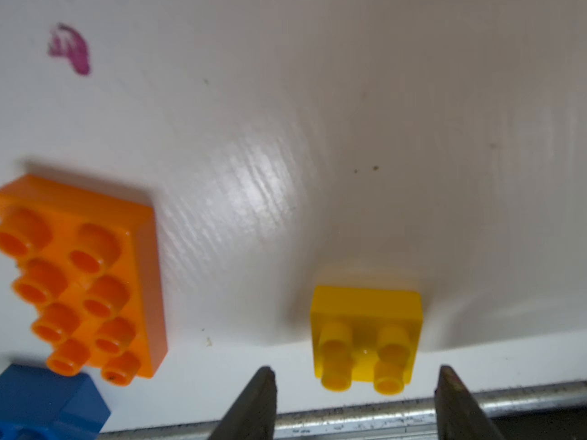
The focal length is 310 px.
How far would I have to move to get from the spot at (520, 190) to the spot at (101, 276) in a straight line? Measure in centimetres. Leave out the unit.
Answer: 10.9
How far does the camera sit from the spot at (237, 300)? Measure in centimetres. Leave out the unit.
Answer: 10.6
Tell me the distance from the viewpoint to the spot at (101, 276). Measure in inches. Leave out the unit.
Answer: 3.5
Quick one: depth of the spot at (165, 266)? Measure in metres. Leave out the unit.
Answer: 0.104
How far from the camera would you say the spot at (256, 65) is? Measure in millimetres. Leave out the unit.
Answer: 67
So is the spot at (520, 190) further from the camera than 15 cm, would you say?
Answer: No
